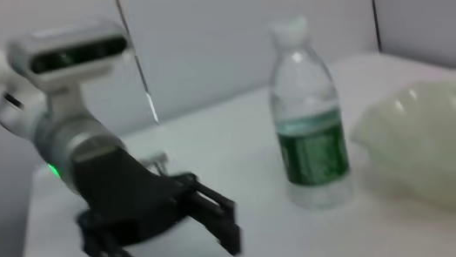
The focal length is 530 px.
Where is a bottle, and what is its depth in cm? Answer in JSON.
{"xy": [304, 96], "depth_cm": 45.5}
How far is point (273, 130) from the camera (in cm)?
70.4
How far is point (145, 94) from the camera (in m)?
0.866
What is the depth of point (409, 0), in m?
0.781
